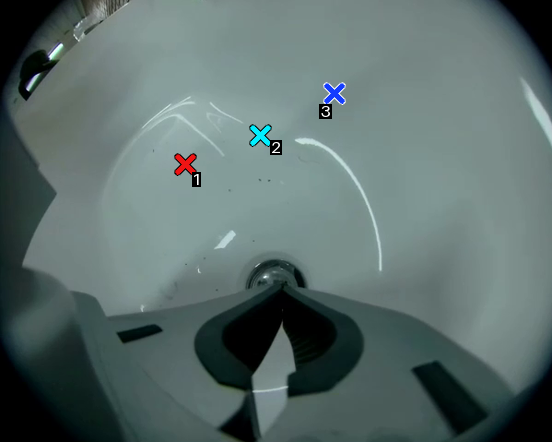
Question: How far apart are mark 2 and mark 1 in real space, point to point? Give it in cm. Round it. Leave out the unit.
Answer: 14

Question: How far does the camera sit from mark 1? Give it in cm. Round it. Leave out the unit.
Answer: 20

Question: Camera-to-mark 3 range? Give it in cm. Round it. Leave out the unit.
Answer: 13

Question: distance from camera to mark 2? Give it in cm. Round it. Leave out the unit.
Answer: 18

